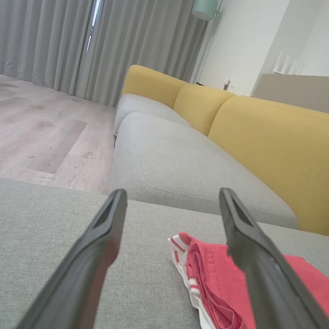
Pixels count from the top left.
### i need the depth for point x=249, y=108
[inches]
50.6 in

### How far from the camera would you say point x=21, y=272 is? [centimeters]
20.1 cm

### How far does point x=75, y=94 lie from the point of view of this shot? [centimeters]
340.9 cm

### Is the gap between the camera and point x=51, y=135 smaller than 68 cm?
nope

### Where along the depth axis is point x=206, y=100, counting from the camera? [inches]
73.7 in

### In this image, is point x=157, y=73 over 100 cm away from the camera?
yep

